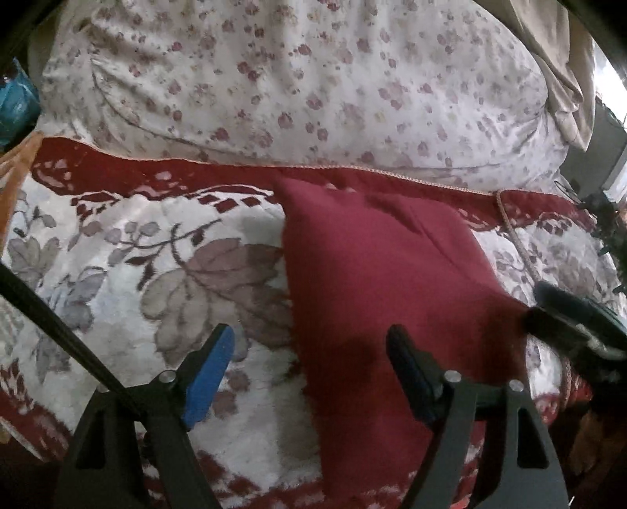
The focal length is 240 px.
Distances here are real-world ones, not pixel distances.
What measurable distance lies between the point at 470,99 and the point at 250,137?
0.496 meters

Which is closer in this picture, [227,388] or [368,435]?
[368,435]

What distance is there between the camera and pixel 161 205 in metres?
0.265

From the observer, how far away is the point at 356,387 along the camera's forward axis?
0.385ft

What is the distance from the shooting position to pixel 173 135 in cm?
33.4

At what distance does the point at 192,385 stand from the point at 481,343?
0.177 m

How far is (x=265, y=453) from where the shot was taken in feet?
0.424

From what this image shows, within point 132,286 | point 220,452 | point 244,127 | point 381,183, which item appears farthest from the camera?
point 381,183

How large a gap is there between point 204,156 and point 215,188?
12.0cm

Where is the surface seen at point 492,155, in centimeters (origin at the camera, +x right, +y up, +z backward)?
(42.4, 25.0, -39.9)

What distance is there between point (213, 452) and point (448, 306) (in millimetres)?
198

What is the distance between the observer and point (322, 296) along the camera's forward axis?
0.486 ft

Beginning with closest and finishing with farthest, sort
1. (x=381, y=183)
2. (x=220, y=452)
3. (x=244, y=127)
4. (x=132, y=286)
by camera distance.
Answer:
(x=220, y=452), (x=132, y=286), (x=244, y=127), (x=381, y=183)

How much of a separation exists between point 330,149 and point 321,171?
45 mm

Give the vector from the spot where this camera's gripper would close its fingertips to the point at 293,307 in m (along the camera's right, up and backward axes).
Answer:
(-0.011, 0.004, -0.031)

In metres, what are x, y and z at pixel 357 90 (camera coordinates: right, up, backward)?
(0.083, 0.302, -0.338)

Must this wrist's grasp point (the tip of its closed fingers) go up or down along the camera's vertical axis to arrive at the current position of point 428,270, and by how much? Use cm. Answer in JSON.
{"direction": "up", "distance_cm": 2.9}

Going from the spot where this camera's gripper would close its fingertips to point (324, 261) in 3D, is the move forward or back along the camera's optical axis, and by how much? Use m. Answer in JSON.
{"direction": "forward", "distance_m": 0.028}

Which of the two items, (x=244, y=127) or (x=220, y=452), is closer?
(x=220, y=452)

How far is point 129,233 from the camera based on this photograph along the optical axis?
0.735 ft

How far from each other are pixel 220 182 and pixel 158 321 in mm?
228

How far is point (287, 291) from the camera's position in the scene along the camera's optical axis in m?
0.209

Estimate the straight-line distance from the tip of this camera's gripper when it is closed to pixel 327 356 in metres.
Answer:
0.022

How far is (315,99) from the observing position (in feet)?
1.110

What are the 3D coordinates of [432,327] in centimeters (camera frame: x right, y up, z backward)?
(7.8, -4.2, -13.7)

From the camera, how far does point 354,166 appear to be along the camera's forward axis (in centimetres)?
40.4

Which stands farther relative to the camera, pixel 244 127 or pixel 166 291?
pixel 244 127
